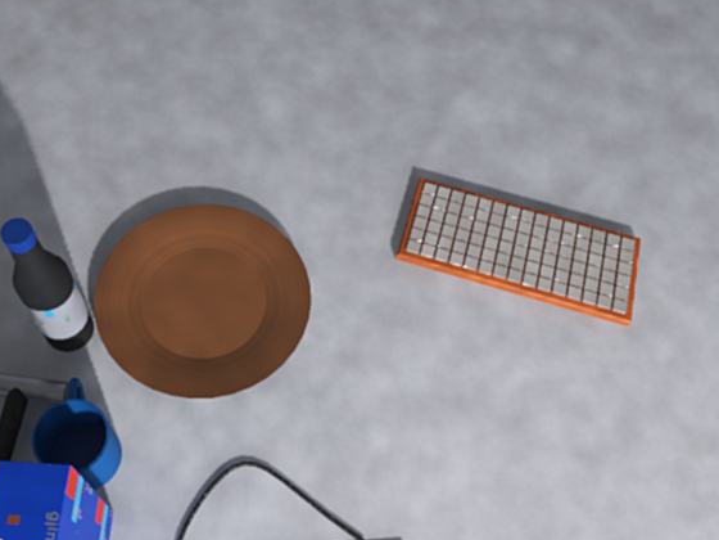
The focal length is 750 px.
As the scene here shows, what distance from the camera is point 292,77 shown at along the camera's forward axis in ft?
3.666

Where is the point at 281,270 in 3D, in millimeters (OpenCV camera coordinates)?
(-99, 1, 945)

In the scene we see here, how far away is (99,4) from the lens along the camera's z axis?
1146mm

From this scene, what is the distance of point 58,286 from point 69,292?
2.6 cm

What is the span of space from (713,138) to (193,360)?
815 millimetres

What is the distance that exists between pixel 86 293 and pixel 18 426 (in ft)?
0.609

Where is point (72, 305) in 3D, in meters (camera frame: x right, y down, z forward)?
(-0.317, 0.039, 0.795)

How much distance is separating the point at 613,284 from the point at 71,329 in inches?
26.48

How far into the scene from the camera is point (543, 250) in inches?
39.58

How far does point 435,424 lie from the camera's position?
2.908 ft

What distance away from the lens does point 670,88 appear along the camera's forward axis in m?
1.189

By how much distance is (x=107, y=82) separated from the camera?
1.073 meters

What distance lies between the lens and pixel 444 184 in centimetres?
103.8

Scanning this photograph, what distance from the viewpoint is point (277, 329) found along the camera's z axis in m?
0.907

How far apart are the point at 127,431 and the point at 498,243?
1.727ft

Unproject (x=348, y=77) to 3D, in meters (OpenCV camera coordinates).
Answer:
(-0.017, -0.287, 1.129)

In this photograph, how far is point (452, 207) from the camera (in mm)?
1017

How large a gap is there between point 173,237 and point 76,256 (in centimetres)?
12.8
